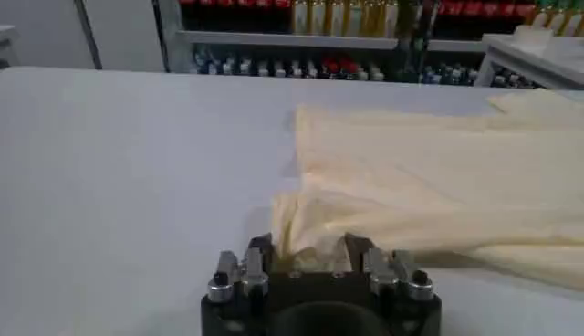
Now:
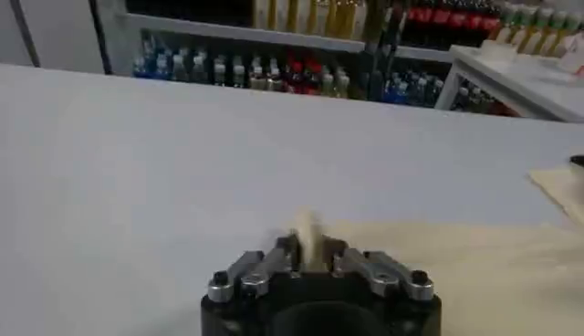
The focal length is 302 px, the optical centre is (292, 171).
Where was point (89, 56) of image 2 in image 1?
[146, 72]
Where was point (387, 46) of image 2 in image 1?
[419, 41]
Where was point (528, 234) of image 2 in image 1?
[548, 169]
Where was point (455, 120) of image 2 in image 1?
[485, 94]
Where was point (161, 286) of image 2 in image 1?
[273, 192]
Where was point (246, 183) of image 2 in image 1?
[316, 139]
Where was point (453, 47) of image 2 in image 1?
[485, 35]
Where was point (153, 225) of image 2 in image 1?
[258, 161]
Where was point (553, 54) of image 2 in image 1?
out of view
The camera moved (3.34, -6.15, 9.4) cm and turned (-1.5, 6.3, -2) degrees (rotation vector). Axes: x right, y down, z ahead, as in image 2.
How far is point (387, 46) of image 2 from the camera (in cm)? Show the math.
In image 1: (419, 41)
Lens distortion: small
With the camera's turn undone = (419, 41) rotated by (1.5, -6.3, 2) degrees = (387, 41)
Shift in y = 41 - 46 = -5 px, too small to triangulate
Depth ≈ 110.3 cm
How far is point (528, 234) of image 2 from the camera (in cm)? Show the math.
In image 1: (548, 169)
Lens distortion: small
With the camera's turn undone = (548, 169) rotated by (1.5, -6.3, 2) degrees = (496, 169)
Shift in y = 169 - 234 = -65 px
Pixels from centre = 169 - 171 = -2 px
Depth = (focal length * move down - pixels from centre * move ahead) / shift = (302 * (-6.15) - (-2) * 9.4) / (-65) = (-1857.3 - (-18.8)) / (-65) = -1838.5 / (-65) = 28.3 cm
